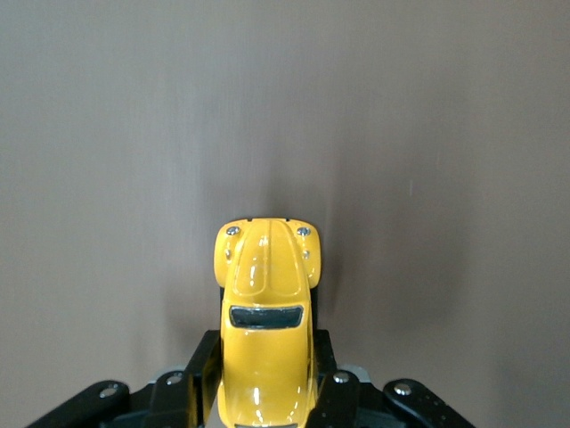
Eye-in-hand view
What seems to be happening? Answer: A gripper is holding a toy car between its jaws.
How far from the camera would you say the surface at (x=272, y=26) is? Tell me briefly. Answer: Roughly 6.2 in from the viewpoint.
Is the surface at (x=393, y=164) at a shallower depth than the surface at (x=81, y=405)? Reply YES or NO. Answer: NO
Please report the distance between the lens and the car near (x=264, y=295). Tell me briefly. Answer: About 5.5 in.
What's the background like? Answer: It is a plain, smooth grey surface with soft, dark smudges or reflections.
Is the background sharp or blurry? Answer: Blurry
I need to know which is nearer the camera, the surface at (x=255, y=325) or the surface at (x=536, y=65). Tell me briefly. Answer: The surface at (x=255, y=325), by the look of it.
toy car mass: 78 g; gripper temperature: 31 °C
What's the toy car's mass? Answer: 78 g
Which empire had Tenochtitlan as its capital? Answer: Tenochtitlan was the capital of the Aztec Empire.
